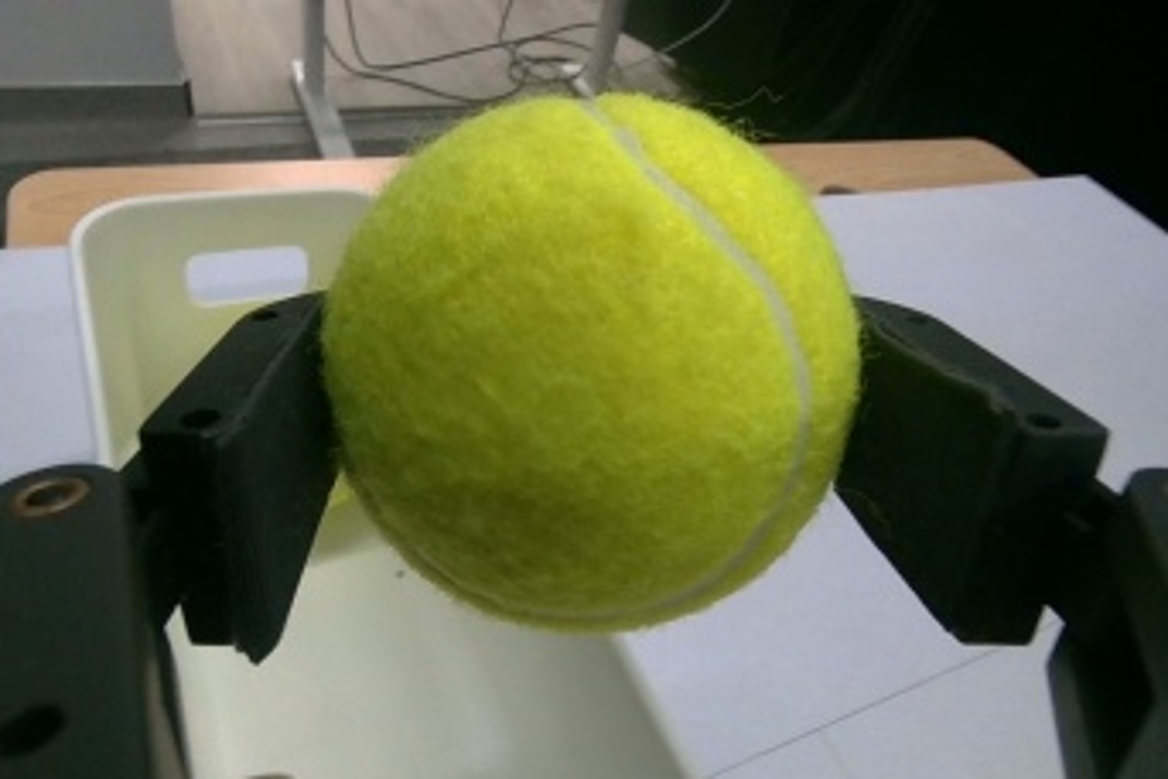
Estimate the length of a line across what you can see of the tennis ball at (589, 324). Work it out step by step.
Real size ~ 5.3 cm
Edge pixels: (589, 100), (589, 630)
Size in pixels = 630 - 100 = 530 px
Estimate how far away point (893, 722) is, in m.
0.261
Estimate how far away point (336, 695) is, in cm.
22.9
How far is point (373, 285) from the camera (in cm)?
7.1
